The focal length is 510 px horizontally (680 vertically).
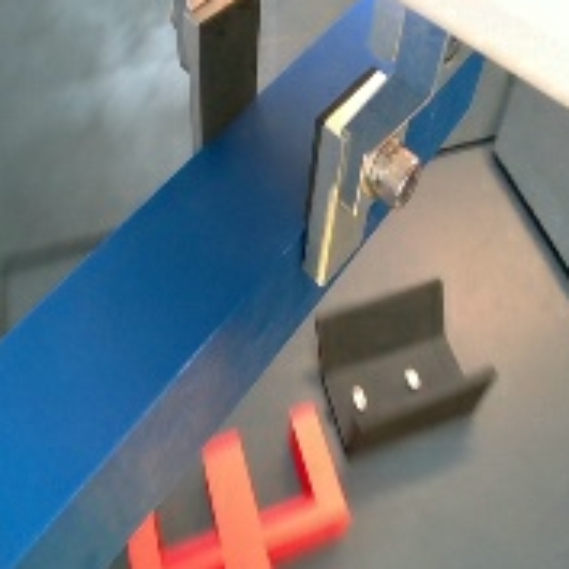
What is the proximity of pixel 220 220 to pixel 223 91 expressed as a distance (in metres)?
0.036

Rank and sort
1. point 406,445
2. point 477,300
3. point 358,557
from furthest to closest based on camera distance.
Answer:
1. point 477,300
2. point 406,445
3. point 358,557

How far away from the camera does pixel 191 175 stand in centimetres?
16.3

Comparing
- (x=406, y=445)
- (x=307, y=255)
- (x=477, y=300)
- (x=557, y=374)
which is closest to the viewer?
(x=307, y=255)

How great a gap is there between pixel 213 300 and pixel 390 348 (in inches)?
13.40

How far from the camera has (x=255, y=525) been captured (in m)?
0.357

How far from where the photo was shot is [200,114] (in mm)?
165

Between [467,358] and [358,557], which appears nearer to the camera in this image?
[358,557]

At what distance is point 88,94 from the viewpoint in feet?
1.588

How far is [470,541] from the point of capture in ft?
1.293

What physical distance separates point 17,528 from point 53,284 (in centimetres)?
40.8

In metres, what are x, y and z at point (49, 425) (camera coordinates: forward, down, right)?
(0.120, 0.026, -0.058)

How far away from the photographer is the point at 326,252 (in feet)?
0.485

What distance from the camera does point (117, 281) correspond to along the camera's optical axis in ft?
0.464

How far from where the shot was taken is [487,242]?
53.8 cm

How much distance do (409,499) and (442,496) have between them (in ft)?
0.085

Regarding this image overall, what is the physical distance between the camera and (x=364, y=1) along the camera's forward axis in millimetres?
212

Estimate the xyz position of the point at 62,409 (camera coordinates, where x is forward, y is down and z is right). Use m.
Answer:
(0.122, 0.024, -0.056)

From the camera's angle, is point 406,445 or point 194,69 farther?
point 406,445

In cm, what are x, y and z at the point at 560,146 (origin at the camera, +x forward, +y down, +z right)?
(54.9, -10.8, 28.7)

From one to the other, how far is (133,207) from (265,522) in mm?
276

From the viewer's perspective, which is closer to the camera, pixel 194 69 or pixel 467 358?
pixel 194 69

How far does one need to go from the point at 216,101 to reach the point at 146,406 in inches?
3.25
